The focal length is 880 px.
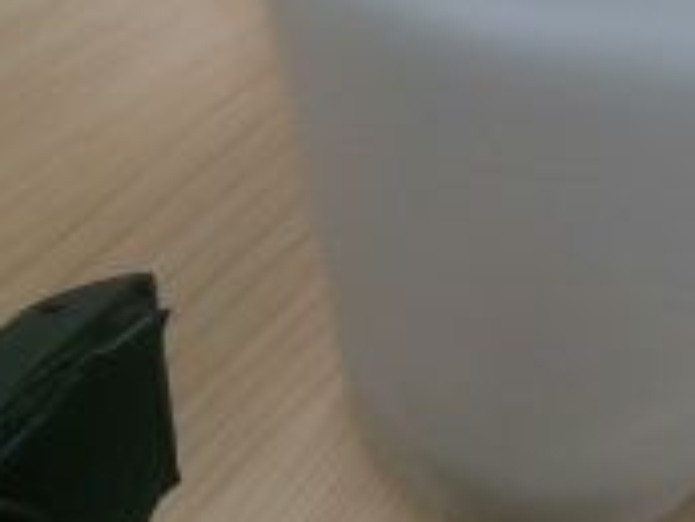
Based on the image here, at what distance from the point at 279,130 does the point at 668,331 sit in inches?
5.96

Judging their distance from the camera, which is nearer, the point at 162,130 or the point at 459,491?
the point at 459,491

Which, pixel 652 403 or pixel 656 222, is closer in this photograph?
pixel 656 222

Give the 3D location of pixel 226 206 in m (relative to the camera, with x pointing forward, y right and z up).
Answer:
(0.224, -0.029, 0.014)

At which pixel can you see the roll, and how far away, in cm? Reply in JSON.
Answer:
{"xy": [600, 150], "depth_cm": 8.0}

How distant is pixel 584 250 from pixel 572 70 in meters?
0.03

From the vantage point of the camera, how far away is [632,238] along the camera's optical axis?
9.0cm

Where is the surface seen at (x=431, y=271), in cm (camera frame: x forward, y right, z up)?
(10.7, 1.1, -0.1)

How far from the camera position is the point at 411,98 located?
0.276 feet

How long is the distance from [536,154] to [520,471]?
0.245 feet

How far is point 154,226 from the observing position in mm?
223

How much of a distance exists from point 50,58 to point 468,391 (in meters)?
0.19

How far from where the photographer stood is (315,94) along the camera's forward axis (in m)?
0.10

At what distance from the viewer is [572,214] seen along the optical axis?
3.49 inches

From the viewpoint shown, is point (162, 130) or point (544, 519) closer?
point (544, 519)

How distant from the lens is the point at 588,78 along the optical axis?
0.242 feet

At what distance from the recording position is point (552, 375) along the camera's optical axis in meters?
0.12

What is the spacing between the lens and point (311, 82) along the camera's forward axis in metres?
0.10
